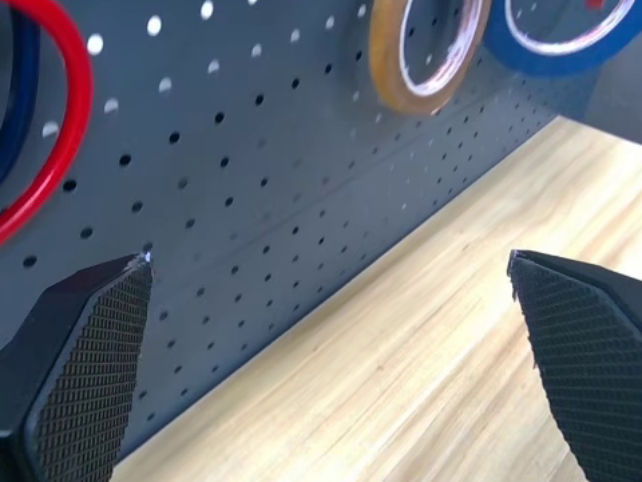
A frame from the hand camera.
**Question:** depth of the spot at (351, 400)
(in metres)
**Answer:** 0.334

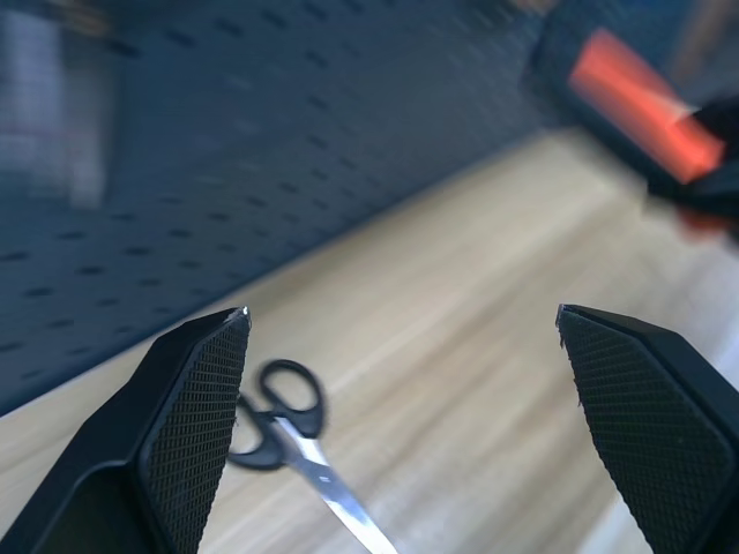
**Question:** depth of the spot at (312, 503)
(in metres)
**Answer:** 0.214

